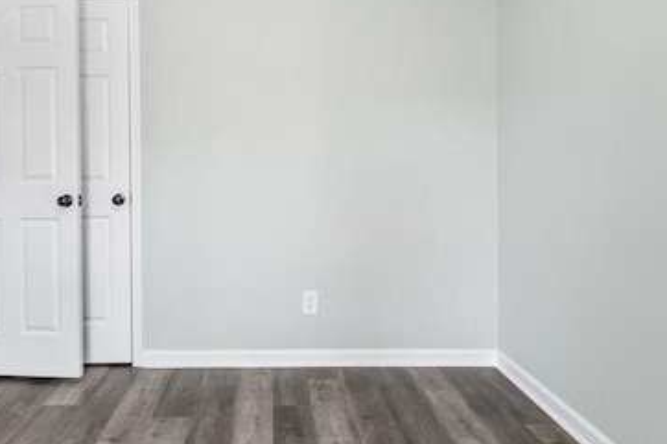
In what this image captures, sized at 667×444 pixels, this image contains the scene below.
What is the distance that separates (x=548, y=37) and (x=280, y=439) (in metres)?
2.11

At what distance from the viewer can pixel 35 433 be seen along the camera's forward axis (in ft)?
6.89

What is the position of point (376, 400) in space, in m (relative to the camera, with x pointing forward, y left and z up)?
(2.57, -0.18, -0.83)

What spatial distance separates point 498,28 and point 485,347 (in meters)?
1.78

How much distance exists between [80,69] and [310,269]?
169 centimetres

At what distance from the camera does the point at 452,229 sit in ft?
9.77

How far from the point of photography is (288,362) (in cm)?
292

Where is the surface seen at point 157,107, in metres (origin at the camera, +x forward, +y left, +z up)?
(2.67, 0.99, 0.64)

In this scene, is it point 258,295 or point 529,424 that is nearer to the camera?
point 529,424

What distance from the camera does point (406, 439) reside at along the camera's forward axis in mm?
2231

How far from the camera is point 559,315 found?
2.43m

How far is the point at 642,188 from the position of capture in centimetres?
188

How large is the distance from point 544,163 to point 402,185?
731mm

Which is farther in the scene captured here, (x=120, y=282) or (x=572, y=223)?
(x=120, y=282)

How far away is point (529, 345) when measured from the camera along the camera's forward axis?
271 centimetres

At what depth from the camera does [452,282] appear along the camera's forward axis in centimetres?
301

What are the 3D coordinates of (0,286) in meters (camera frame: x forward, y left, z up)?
(2.56, 1.78, -0.34)

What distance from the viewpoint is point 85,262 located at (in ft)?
8.96

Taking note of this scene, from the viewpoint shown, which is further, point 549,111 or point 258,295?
point 258,295

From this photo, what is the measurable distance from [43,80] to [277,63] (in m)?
1.25

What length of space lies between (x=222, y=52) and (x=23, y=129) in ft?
3.74
